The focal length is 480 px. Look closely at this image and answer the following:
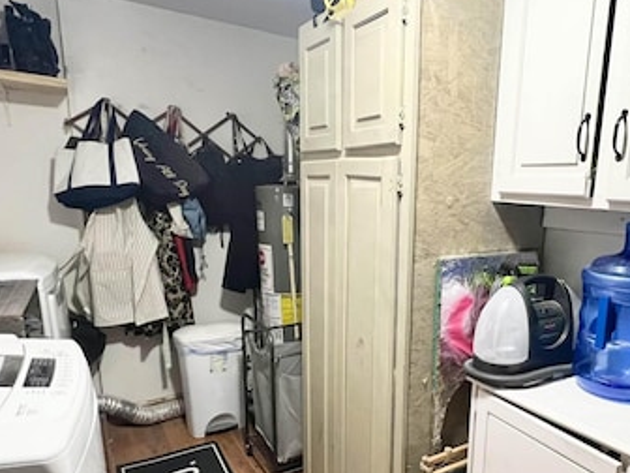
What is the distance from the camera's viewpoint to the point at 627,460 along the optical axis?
37.2 inches

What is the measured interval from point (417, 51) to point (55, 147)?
2144 millimetres

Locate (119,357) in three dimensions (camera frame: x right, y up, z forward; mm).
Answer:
(-1096, -724, 2994)

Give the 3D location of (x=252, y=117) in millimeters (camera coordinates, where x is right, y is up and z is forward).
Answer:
(-339, 702, 3218)

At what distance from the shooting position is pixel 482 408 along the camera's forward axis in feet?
4.47

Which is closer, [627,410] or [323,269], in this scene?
[627,410]

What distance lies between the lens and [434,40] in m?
1.39

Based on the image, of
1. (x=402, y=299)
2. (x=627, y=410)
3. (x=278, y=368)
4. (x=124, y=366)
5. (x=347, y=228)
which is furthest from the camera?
(x=124, y=366)

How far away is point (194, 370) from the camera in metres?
2.71

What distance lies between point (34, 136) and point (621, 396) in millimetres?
2884

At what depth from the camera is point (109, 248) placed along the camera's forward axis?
2.74 metres

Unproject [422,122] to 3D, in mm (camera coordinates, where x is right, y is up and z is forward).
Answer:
(319, 316, 1399)

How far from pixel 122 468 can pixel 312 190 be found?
1.70 m

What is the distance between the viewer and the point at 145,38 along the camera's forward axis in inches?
116

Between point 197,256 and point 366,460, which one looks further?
point 197,256

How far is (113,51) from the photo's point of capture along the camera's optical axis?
2.89 metres

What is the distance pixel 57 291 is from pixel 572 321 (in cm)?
221

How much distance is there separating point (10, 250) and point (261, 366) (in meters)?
1.40

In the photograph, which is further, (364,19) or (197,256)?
(197,256)

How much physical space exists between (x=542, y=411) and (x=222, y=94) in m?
2.59

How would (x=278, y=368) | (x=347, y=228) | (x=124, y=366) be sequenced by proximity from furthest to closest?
(x=124, y=366)
(x=278, y=368)
(x=347, y=228)

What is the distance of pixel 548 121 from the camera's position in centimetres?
131

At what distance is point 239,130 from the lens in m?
3.18
